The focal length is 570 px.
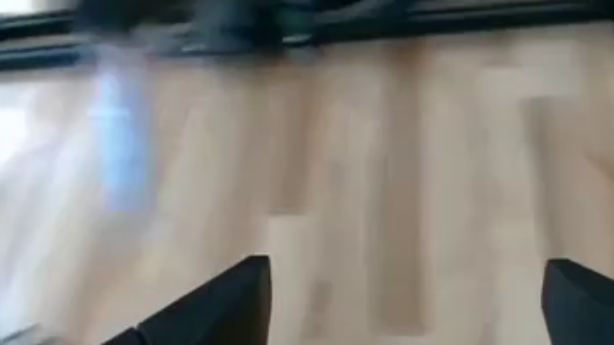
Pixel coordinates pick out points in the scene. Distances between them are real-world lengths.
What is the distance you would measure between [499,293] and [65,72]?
531 millimetres

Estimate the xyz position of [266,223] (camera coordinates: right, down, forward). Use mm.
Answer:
(-33, 44, 479)

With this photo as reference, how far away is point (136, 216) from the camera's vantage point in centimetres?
51.7

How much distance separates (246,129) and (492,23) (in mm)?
258

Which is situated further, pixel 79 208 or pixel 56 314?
pixel 79 208

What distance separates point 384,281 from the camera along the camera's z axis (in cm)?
42.1

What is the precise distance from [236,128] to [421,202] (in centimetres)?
19.8

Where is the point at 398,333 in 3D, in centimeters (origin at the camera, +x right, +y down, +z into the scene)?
(6.6, 11.5, 39.5)

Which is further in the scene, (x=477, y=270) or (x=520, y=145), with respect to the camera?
(x=520, y=145)

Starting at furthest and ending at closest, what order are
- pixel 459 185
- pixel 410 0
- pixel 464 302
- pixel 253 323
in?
pixel 410 0 → pixel 459 185 → pixel 464 302 → pixel 253 323

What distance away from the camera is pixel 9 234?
542mm

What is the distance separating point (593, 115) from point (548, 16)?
0.12 metres

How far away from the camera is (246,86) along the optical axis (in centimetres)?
57.9

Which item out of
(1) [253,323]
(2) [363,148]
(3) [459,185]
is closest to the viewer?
(1) [253,323]

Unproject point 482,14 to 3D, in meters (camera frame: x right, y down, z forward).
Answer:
(0.169, -0.152, 0.536)

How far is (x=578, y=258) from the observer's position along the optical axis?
1.288 ft

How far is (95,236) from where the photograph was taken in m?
0.52

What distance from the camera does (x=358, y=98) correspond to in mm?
534

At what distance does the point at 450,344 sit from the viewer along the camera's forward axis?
0.38 m

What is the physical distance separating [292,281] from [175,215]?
5.20 inches

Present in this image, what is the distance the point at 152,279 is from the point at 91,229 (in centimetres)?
8.9

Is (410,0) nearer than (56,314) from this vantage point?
No

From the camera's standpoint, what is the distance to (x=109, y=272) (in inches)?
19.25
